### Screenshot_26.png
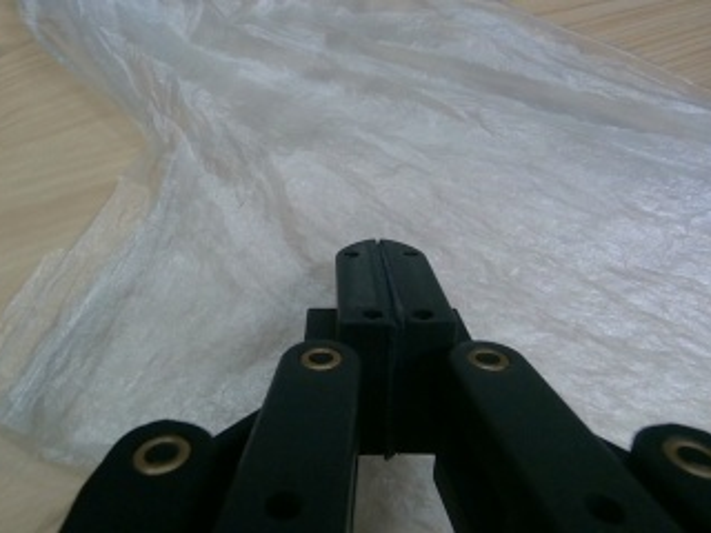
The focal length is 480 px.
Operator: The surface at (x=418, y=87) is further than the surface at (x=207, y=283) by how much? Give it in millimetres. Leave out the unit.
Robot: 37
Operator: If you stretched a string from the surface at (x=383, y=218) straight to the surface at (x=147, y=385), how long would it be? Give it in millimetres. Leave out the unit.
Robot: 69
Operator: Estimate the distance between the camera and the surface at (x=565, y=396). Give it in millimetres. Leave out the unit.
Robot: 108
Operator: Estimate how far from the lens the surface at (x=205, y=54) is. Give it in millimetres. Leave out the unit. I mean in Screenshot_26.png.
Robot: 153
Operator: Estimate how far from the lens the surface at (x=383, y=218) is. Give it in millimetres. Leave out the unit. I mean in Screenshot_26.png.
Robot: 127
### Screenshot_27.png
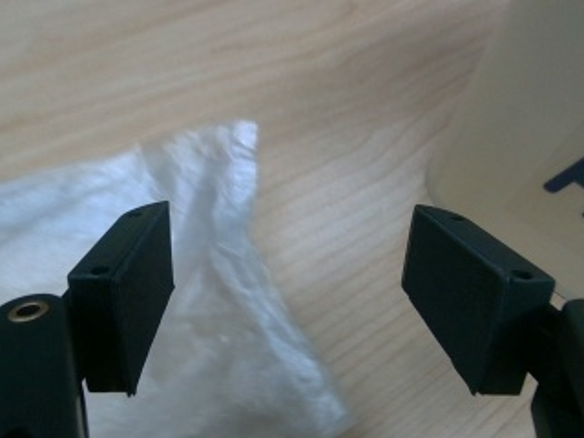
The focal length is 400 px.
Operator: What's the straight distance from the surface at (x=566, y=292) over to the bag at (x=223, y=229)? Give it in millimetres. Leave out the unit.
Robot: 121
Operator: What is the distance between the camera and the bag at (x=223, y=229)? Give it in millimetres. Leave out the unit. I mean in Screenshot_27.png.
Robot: 156
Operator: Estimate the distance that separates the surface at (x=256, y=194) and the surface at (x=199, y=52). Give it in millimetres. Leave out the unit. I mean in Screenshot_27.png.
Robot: 102
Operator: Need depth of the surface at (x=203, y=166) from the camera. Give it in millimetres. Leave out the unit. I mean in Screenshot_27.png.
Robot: 171
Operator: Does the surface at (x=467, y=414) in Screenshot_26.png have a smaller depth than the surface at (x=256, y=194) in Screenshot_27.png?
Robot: yes
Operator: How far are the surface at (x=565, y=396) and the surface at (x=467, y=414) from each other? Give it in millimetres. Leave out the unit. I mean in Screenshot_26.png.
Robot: 53
